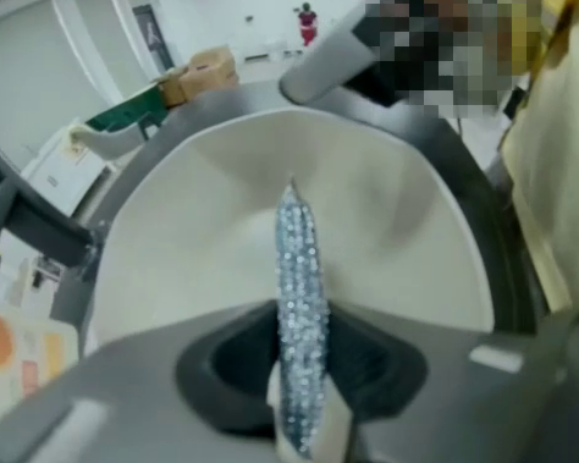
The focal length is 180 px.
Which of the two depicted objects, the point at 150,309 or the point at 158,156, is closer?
the point at 150,309

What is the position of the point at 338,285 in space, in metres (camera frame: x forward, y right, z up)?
(0.175, 0.048, -0.053)

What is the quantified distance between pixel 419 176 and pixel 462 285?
79 mm

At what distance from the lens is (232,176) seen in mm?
212

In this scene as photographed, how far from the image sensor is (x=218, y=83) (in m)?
1.915

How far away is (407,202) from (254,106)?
0.262 m

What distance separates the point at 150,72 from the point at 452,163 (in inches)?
157.98

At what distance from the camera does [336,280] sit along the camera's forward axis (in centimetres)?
17.8

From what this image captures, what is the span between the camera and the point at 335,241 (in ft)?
0.632

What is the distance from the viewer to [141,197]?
169 millimetres

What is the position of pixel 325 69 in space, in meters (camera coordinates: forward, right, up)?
(0.077, 0.019, 0.088)

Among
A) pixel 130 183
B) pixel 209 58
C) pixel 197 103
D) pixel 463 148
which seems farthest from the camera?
pixel 209 58

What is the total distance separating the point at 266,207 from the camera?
0.223 m

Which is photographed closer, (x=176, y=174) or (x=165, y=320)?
(x=165, y=320)

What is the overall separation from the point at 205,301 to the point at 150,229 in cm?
9.9

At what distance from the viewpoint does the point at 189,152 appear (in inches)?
7.15

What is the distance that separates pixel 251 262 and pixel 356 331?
15.5 cm

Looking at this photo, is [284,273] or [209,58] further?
[209,58]

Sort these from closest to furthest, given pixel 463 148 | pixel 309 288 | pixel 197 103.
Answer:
pixel 309 288 → pixel 463 148 → pixel 197 103

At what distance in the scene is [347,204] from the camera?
0.179m

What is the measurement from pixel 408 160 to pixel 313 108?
0.174m

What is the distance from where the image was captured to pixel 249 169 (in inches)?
8.10

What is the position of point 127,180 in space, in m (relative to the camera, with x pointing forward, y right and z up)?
(0.209, -0.233, 0.067)
